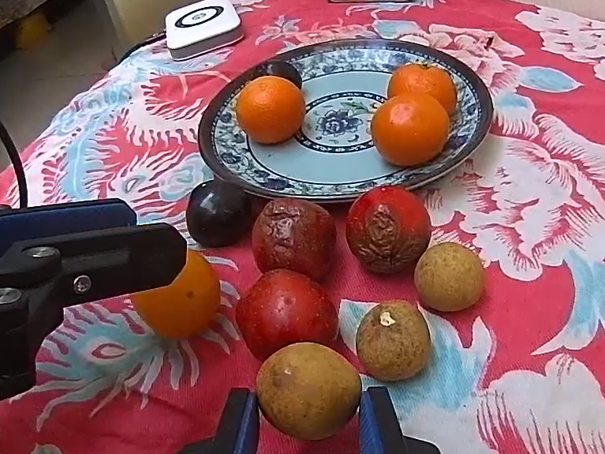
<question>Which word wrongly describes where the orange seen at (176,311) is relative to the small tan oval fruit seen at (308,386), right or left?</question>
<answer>right</answer>
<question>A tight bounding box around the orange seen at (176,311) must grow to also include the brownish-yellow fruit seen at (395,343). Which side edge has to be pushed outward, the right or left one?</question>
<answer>right</answer>
